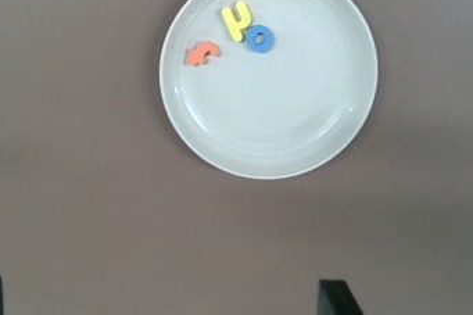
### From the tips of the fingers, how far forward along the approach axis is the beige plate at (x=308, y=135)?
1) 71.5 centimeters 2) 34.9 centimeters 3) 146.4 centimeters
2

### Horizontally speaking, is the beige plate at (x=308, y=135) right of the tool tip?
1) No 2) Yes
2

